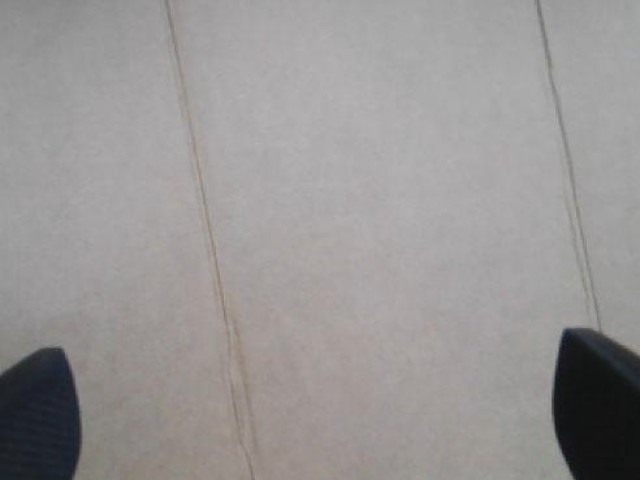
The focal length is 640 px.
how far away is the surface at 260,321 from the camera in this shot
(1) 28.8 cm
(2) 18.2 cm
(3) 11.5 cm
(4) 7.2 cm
1
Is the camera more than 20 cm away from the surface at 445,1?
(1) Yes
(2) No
1
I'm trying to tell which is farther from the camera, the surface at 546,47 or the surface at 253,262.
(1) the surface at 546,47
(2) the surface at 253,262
1
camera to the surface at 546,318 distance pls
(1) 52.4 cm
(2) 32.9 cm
2
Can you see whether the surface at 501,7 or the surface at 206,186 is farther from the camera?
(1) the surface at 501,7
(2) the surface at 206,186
1
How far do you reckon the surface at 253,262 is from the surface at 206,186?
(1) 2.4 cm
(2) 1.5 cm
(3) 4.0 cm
3
